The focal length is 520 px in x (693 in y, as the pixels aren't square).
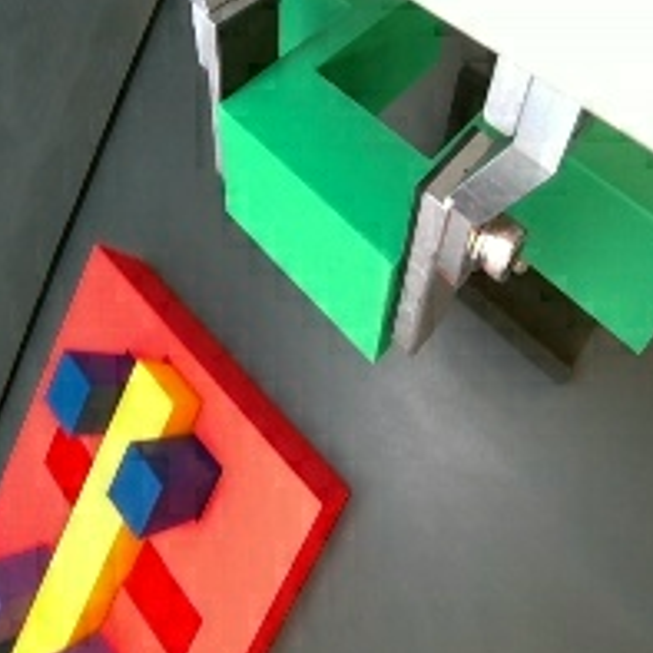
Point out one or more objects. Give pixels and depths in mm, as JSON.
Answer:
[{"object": "red board", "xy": [260, 502], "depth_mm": 319}]

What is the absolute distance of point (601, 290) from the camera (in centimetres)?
15.9

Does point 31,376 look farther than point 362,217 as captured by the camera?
Yes

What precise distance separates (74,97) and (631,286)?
1.452 ft

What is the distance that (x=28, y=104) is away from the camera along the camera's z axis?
428 millimetres

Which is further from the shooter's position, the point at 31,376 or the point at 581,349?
the point at 31,376

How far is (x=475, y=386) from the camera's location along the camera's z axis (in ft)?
1.079

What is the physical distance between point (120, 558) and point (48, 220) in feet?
0.825

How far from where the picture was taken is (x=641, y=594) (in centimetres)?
28.9

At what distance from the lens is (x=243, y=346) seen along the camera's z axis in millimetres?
393

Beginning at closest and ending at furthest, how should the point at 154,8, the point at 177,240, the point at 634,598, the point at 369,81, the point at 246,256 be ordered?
the point at 369,81 → the point at 634,598 → the point at 246,256 → the point at 177,240 → the point at 154,8

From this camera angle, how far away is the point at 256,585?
316mm

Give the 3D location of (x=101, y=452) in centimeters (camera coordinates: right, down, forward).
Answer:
(-15.0, 6.3, 33.5)

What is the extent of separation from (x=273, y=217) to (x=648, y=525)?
25.6 centimetres

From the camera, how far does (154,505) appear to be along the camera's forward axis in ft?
0.927

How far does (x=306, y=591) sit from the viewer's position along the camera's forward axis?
0.360 meters

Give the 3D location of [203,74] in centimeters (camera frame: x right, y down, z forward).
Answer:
(-10.2, -15.7, 42.6)

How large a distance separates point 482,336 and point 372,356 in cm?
19.9
